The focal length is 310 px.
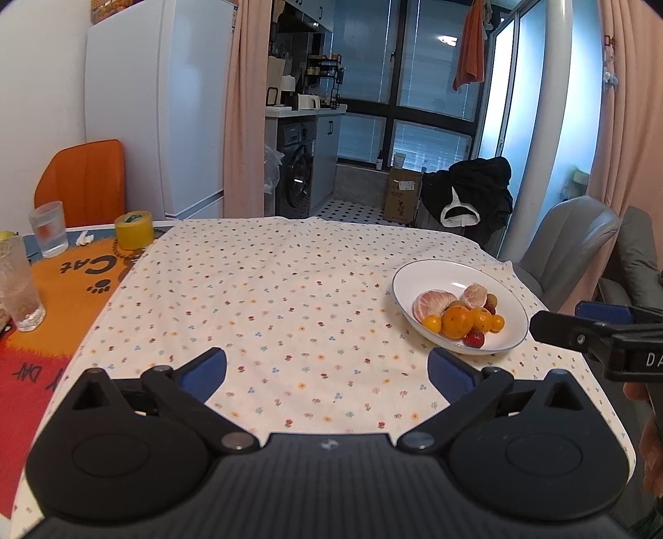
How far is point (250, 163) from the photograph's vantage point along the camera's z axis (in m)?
1.29

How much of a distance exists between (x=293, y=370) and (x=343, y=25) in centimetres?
320.2

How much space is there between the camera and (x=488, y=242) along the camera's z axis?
1372 mm

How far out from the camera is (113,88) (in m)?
0.77

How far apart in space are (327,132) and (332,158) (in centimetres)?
33.7

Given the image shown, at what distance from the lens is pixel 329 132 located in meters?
2.37

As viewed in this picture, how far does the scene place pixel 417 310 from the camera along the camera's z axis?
1.304 ft

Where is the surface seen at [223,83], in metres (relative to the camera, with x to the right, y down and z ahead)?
(-0.420, -0.781, 1.011)

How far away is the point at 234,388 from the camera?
0.29 meters

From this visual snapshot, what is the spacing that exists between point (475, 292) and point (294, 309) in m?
0.27

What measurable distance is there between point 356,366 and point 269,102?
5.646 ft

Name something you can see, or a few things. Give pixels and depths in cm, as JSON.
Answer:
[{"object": "floral-clothed bench", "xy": [290, 299], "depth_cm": 42.6}]

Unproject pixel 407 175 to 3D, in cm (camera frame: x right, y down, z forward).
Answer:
(68.8, -88.5, 252.5)

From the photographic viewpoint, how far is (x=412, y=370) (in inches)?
13.13

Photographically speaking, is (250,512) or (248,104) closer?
(250,512)

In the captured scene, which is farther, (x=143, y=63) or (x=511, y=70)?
(x=511, y=70)

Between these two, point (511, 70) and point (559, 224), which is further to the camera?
point (511, 70)

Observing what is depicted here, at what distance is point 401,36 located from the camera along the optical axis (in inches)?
83.12
